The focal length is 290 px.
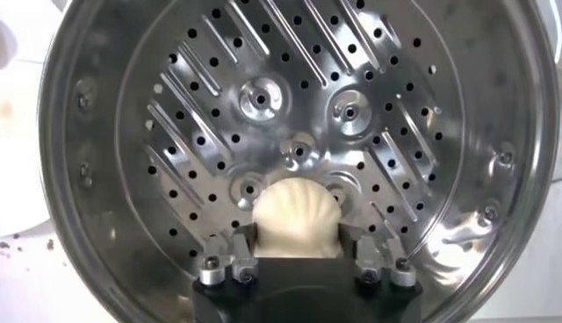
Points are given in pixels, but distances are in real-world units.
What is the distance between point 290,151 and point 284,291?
120 millimetres

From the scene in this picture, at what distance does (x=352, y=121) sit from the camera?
0.23 meters

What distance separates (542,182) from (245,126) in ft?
0.67

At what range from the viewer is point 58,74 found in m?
0.14

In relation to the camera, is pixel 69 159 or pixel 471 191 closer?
pixel 69 159

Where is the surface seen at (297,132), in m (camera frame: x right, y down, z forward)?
(0.010, -0.024, 0.231)

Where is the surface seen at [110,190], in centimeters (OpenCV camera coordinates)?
(-12.1, 1.9, 19.8)

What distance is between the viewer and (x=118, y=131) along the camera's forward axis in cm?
20.2

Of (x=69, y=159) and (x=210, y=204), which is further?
(x=210, y=204)

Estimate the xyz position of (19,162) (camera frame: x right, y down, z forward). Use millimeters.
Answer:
(-324, 0, 350)

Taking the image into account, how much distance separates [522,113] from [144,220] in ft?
0.91

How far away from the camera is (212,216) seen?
239mm

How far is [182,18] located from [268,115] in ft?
0.30

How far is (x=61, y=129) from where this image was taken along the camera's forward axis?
0.15 m

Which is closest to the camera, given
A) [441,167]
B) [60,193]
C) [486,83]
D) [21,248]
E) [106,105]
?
[60,193]

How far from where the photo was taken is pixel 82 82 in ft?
0.52

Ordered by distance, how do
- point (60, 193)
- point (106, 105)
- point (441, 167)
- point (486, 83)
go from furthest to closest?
1. point (441, 167)
2. point (486, 83)
3. point (106, 105)
4. point (60, 193)

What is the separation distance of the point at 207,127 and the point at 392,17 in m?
0.17

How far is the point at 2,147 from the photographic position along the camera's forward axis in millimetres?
345

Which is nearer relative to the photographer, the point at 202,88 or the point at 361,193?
the point at 202,88

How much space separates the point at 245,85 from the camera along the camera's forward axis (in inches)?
8.66

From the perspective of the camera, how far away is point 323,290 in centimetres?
13.7

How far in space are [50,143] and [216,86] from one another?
0.362 feet
